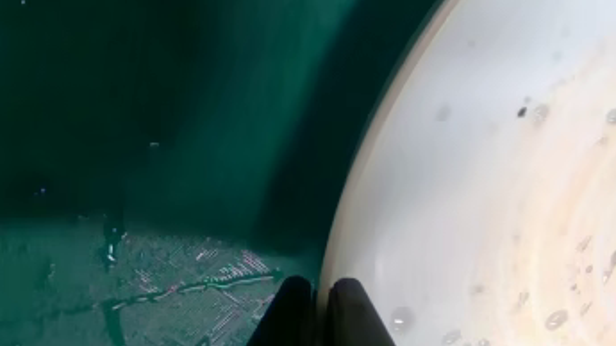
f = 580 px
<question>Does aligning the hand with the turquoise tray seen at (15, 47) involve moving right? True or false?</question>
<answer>false</answer>
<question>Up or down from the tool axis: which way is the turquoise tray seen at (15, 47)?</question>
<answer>up</answer>
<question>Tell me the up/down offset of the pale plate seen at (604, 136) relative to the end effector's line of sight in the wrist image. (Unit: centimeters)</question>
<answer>up by 1.9</answer>
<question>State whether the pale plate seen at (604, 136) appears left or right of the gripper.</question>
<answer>right</answer>
